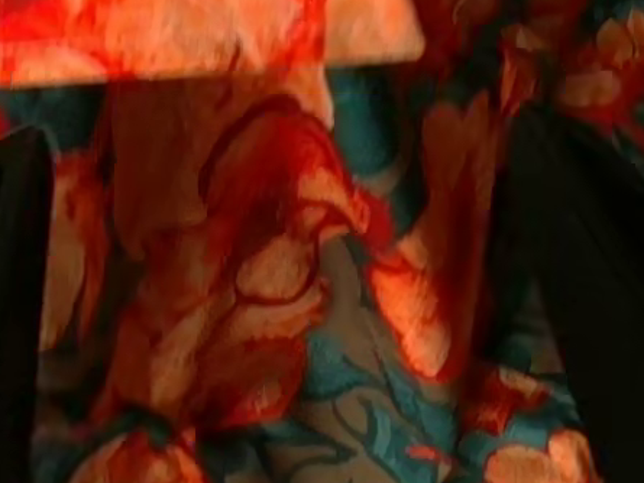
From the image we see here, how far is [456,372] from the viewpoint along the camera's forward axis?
34.6 centimetres

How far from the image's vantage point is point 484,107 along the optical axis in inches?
12.28

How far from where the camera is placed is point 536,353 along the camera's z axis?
0.431 meters

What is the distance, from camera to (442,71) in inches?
11.37

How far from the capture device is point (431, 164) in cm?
29.1

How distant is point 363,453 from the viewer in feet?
1.350

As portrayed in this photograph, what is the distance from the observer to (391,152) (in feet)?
0.872

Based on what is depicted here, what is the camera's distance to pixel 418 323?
31.9cm
